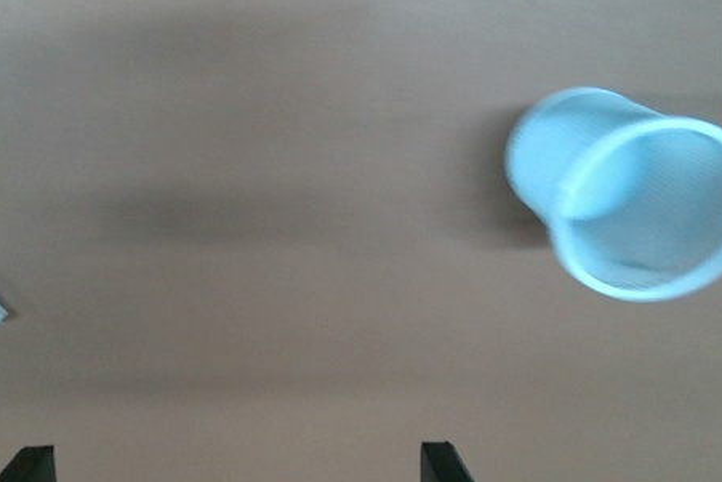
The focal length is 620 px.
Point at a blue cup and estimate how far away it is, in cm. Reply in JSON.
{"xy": [649, 199], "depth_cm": 35.2}
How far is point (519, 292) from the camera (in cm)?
40.8
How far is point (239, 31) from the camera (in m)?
0.366
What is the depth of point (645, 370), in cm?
42.1
